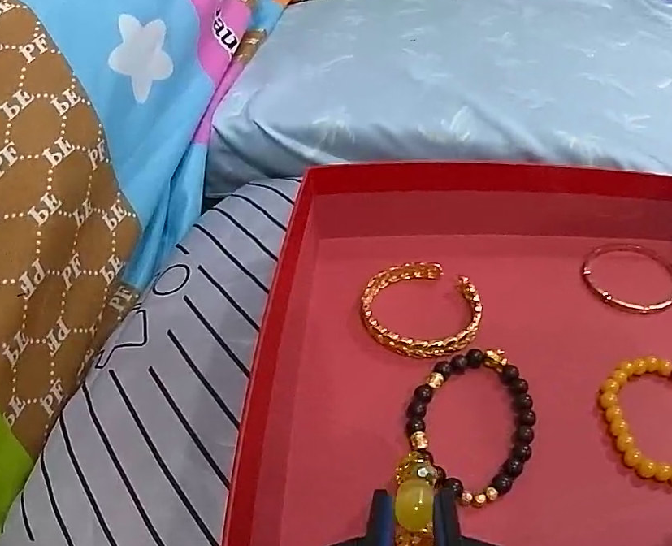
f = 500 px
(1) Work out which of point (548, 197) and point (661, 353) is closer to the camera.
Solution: It's point (661, 353).
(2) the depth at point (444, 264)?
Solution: Point (444, 264) sits about 26.4 cm away.
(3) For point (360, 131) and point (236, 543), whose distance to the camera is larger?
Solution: Looks like point (360, 131).
